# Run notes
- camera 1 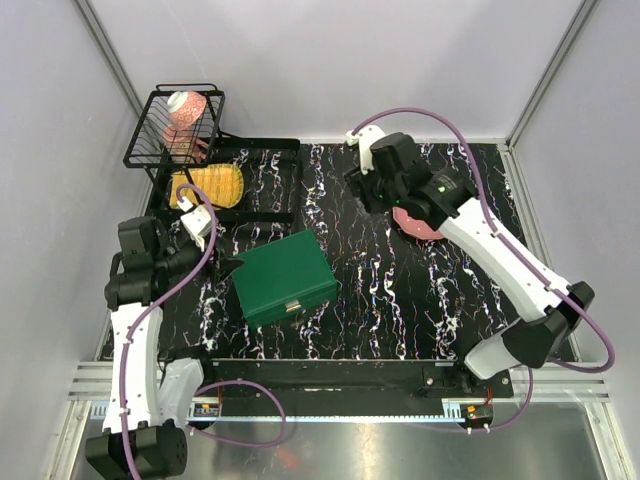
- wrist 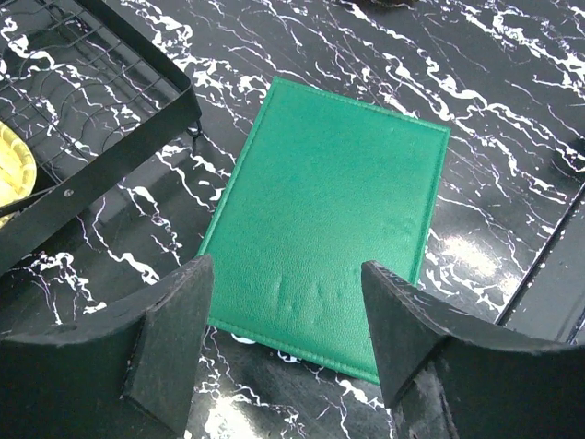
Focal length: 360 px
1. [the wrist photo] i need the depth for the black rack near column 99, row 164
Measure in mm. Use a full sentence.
The z-distance from the camera to the black rack near column 99, row 164 is 323 millimeters.
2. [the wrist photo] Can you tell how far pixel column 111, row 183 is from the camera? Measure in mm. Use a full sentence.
The camera sees pixel column 111, row 183 at a depth of 353 millimeters.
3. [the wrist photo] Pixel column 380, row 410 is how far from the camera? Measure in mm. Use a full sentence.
In camera coordinates, pixel column 380, row 410 has a depth of 329 millimeters.
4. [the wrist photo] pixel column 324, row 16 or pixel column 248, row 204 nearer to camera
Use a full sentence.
Between pixel column 324, row 16 and pixel column 248, row 204, the one more in the foreground is pixel column 248, row 204.
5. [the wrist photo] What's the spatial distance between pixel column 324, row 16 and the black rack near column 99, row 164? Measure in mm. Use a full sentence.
Pixel column 324, row 16 and the black rack near column 99, row 164 sit about 351 millimeters from each other.
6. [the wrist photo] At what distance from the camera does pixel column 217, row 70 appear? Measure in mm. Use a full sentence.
Pixel column 217, row 70 lies at roughly 444 millimeters from the camera.
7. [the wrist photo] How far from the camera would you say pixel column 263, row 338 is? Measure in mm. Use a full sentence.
Relative to the camera, pixel column 263, row 338 sits at a depth of 261 millimeters.
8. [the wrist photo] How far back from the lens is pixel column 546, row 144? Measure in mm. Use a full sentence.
The estimated depth of pixel column 546, row 144 from the camera is 437 millimeters.
